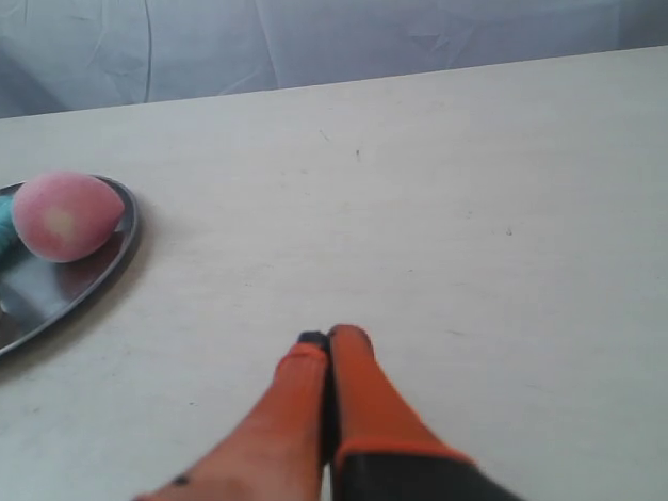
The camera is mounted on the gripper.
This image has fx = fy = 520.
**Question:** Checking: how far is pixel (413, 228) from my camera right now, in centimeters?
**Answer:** Looks like 41.8 centimeters.

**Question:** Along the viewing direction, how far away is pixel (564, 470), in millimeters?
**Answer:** About 260 millimeters from the camera.

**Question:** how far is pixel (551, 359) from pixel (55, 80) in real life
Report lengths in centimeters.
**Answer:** Roughly 91.2 centimeters in a straight line.

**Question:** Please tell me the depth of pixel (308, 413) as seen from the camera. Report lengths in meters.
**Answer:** I'd say 0.083 meters.

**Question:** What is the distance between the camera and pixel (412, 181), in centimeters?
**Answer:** It's roughly 47.1 centimeters from the lens.

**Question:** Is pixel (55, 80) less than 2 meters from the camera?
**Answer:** Yes

